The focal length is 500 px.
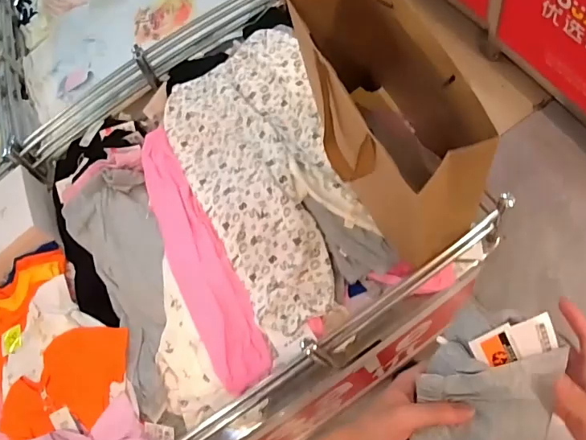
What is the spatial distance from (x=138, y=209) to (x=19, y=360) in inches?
15.89

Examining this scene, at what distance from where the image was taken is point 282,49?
95.3 centimetres

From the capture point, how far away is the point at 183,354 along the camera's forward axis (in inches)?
32.86

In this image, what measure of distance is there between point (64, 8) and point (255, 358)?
1.26m

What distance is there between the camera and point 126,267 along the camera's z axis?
0.92 m

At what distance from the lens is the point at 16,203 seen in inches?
37.13

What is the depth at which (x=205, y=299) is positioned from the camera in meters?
0.85

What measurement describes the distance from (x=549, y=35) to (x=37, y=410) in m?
1.81

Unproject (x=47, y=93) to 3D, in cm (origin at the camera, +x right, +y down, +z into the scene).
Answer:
(-70.3, -32.3, 121.3)

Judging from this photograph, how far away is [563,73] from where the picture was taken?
1.48 meters

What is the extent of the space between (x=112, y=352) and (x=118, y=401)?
94 mm

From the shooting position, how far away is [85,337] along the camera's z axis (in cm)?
87.1

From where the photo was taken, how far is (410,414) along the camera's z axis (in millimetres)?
375

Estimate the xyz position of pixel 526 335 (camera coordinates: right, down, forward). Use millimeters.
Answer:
(189, 99, 368)

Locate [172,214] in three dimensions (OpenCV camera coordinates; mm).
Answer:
(-231, -9, 917)

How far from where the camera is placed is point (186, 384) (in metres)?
0.82
